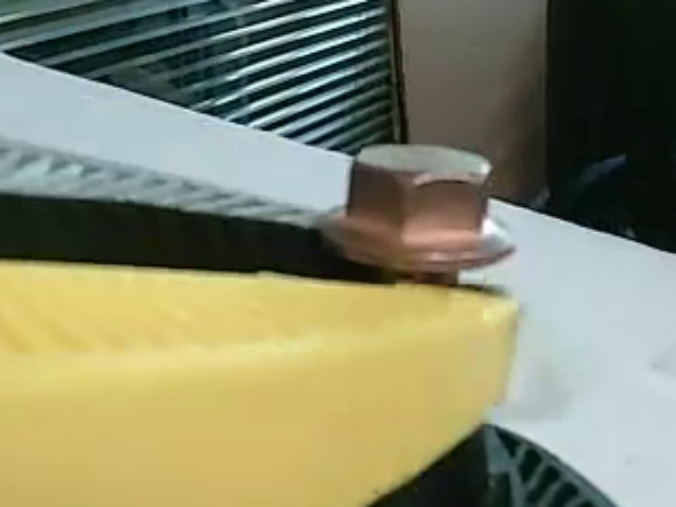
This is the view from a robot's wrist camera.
depth margin the spot at [141, 138] over the spot at [421, 217] = 478 millimeters
larger camera distance the spot at [276, 53] or the spot at [226, 230] = The spot at [276, 53]
depth reading for the spot at [480, 182] = 102 millimeters
the spot at [73, 425] → the spot at [421, 217] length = 47 millimeters
the spot at [73, 425] depth estimate = 62 millimeters
the spot at [451, 127] z-depth = 1383 millimeters
